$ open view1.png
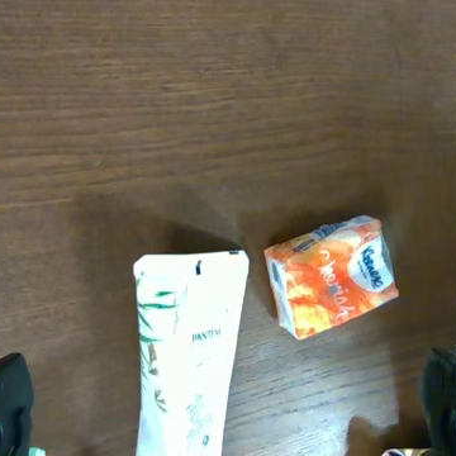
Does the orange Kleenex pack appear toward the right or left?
right

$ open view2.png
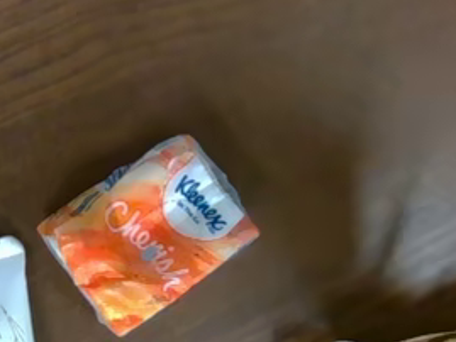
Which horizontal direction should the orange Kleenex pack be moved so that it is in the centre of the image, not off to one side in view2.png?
right

